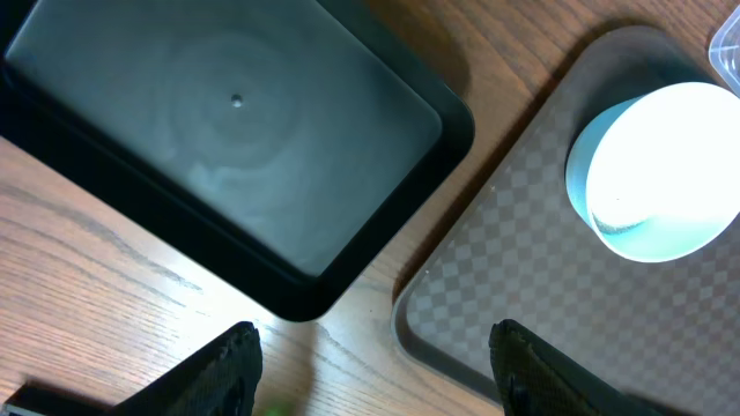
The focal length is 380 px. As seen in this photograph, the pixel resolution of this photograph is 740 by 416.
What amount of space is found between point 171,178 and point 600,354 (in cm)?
38.8

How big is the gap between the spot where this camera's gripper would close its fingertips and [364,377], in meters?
0.257

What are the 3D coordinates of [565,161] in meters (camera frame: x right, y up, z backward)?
(0.147, 0.036, -0.284)

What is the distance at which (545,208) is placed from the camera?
0.962 ft

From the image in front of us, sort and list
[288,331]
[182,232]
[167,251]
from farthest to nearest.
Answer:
1. [288,331]
2. [167,251]
3. [182,232]

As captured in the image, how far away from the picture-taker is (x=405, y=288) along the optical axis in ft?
0.965

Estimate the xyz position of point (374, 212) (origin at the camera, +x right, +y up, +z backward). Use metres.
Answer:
(0.001, -0.003, -0.284)

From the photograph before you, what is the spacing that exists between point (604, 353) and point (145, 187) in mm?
403

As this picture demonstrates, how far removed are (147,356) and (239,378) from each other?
0.280 m

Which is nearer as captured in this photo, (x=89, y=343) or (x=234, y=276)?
(x=234, y=276)

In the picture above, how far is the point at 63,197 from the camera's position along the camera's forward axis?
264 millimetres

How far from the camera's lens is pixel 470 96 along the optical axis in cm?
26.9

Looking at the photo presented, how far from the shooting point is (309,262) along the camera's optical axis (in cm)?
29.2

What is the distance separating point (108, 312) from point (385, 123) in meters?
0.260

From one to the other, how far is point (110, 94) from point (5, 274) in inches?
6.34

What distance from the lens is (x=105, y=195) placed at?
22.9 centimetres

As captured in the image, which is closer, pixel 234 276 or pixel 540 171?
pixel 234 276

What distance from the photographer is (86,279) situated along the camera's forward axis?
28.2cm

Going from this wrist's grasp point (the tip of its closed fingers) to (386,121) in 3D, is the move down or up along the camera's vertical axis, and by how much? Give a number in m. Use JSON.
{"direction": "up", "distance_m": 0.095}

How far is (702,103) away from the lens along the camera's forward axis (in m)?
0.242

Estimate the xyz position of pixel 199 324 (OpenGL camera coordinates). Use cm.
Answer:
(-13.9, -9.3, -30.0)

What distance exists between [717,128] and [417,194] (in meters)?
0.208

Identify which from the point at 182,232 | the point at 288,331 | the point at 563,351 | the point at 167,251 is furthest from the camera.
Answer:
the point at 563,351

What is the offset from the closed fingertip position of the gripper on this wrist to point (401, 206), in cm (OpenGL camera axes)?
(2.1, 3.5, -17.2)

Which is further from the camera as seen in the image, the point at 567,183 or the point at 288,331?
the point at 288,331

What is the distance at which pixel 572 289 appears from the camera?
31.6cm

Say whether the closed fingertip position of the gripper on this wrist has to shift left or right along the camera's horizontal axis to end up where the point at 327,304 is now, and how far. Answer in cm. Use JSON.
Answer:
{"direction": "left", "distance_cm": 3.1}
